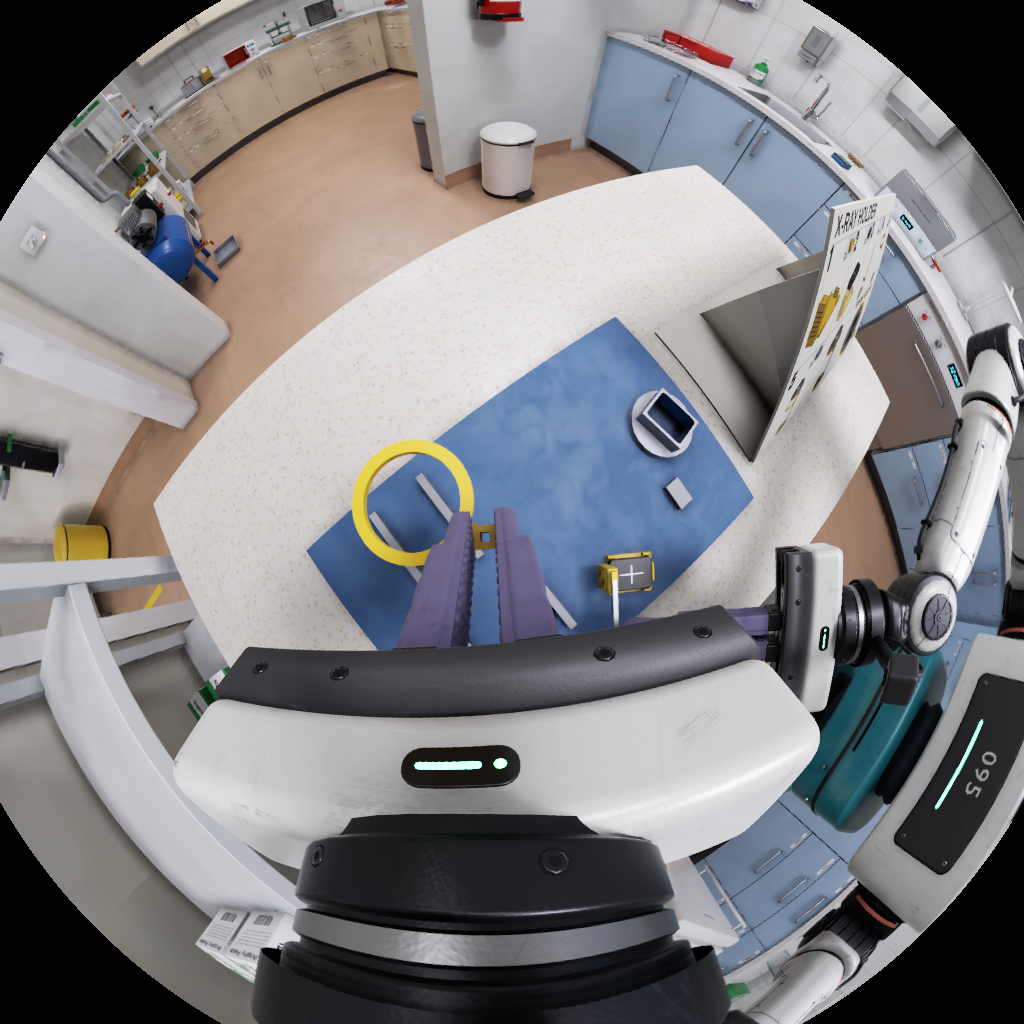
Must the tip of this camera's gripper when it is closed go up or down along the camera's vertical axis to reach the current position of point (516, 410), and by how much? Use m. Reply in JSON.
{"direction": "up", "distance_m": 0.108}

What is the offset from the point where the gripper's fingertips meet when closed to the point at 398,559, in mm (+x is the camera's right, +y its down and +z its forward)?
(-54, 20, 4)

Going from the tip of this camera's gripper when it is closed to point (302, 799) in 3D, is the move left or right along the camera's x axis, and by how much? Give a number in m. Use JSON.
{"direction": "left", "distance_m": 0.017}

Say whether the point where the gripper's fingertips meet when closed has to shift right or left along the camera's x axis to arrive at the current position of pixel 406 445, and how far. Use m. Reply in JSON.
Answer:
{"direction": "left", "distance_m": 0.051}

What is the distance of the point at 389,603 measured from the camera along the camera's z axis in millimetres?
322

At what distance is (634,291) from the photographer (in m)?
0.361

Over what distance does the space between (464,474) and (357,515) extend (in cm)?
7.4

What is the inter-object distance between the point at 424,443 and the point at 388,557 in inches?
2.96

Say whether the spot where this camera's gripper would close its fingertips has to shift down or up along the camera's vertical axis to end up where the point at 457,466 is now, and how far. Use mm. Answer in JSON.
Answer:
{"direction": "up", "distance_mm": 38}

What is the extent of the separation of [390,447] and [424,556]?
0.073m

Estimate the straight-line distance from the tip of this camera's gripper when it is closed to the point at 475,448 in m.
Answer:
0.144

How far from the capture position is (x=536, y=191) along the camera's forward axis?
127.6 centimetres

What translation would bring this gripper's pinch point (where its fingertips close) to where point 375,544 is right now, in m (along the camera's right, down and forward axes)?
(-0.070, 0.011, 0.004)

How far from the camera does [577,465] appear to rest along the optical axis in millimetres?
335

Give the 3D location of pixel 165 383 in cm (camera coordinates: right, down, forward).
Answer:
(-154.9, -57.5, 96.7)

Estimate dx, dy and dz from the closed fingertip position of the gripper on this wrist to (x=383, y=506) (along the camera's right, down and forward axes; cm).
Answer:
(-10.8, -1.5, 11.9)

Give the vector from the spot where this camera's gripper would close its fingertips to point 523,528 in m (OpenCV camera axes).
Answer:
(0.027, 0.006, 0.123)

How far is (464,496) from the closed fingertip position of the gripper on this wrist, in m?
0.024

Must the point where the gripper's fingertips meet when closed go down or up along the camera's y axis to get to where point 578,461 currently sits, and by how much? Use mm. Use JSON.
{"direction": "up", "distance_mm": 58}

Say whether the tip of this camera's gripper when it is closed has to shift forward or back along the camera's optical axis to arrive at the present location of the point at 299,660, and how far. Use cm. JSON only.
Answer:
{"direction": "back", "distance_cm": 13.7}
